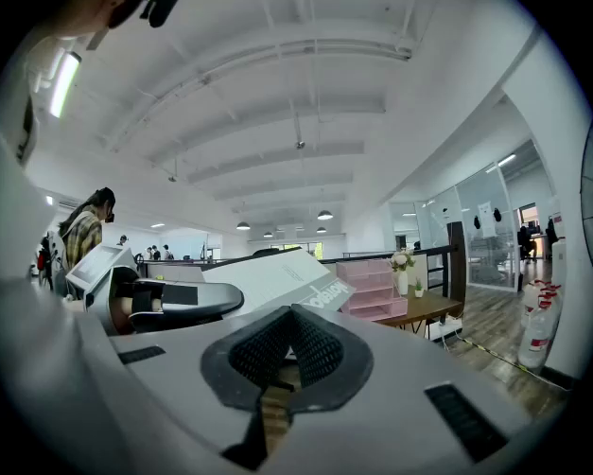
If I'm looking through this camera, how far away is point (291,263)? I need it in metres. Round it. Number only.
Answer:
0.2
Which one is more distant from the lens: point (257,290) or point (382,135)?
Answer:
point (382,135)
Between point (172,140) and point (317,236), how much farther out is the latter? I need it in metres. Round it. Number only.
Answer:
3.9
